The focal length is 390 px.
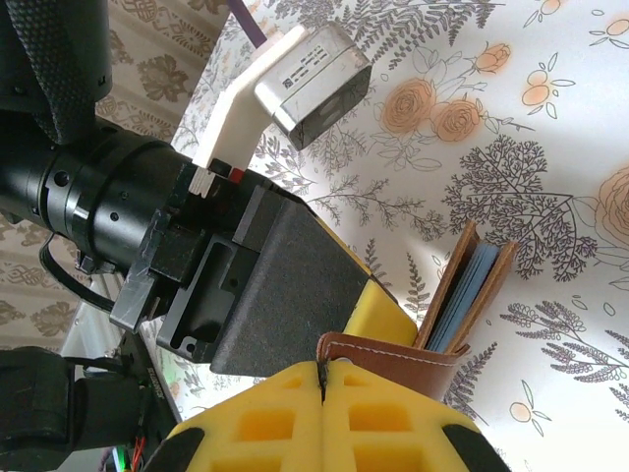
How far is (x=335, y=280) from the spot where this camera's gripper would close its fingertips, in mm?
37

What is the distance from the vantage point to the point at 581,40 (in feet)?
0.622

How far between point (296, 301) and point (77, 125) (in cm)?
10.9

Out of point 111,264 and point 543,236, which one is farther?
point 543,236

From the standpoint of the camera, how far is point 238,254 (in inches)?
4.85

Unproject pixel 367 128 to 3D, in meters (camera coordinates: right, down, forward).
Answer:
(0.036, -0.077, 0.276)

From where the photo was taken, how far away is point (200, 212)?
137mm

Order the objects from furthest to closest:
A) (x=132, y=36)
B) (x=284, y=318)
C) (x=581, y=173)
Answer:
(x=132, y=36)
(x=581, y=173)
(x=284, y=318)

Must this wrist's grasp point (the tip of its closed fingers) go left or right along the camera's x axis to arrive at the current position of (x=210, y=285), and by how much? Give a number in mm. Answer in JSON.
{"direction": "left", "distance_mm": 37}

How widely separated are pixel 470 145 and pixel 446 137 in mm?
17

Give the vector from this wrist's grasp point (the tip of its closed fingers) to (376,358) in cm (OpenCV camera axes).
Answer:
(1.4, -0.4, 0.5)

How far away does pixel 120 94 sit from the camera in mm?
537

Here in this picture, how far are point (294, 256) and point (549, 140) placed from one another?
0.151 m

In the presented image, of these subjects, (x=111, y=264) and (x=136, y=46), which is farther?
(x=136, y=46)

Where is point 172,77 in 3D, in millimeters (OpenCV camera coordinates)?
(-215, -235, 565)

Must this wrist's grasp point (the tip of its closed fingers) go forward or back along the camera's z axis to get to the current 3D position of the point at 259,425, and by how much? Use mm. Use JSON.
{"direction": "back", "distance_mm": 22}

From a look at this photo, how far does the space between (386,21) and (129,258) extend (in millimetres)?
255

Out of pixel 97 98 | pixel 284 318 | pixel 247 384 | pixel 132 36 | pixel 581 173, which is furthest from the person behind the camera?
pixel 132 36

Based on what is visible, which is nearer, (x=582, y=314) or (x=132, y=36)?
(x=582, y=314)

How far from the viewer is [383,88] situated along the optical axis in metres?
0.274

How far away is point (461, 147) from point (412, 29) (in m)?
0.108

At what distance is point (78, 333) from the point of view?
58.9 cm

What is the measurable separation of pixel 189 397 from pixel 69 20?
31.6cm

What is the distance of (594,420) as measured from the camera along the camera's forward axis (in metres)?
0.151

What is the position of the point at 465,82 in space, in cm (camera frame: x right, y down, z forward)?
(8.9, -9.2, 22.9)

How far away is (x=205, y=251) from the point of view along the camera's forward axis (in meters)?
0.126

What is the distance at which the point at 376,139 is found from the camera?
26.8 cm
